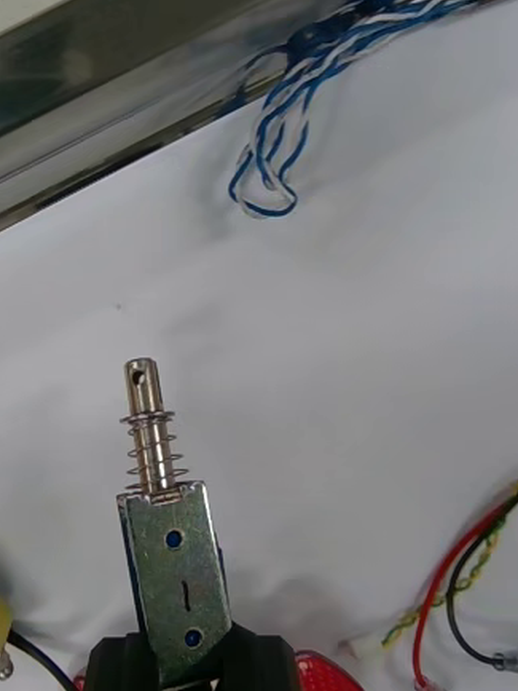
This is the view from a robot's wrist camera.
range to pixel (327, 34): 12.3 cm
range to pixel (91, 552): 14.5 cm
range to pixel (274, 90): 12.4 cm
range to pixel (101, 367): 13.3 cm
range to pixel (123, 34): 9.0 cm
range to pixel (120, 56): 9.1 cm
